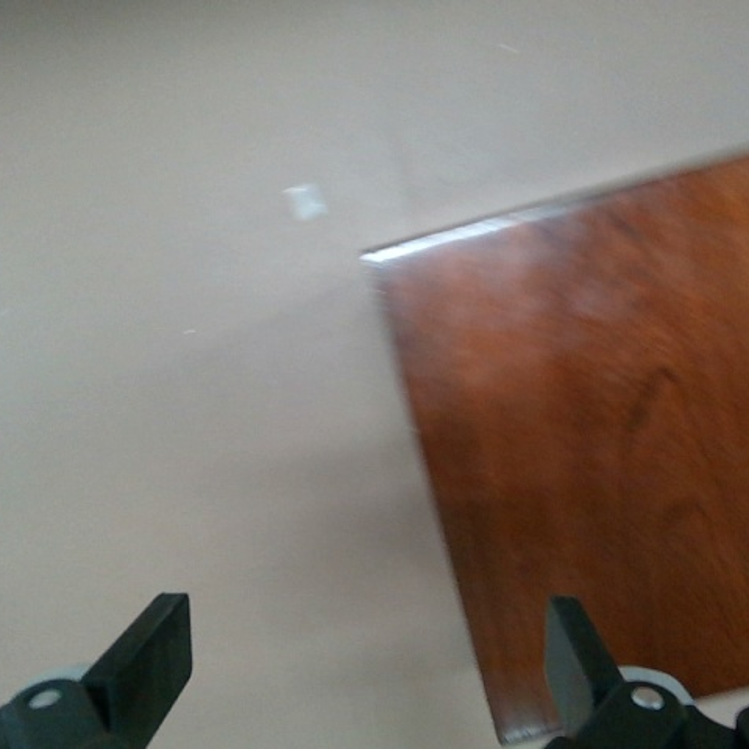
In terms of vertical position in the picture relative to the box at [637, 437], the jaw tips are further down.
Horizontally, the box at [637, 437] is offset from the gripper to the right.
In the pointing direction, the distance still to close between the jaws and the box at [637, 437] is 0.213 m.
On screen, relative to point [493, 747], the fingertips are higher.
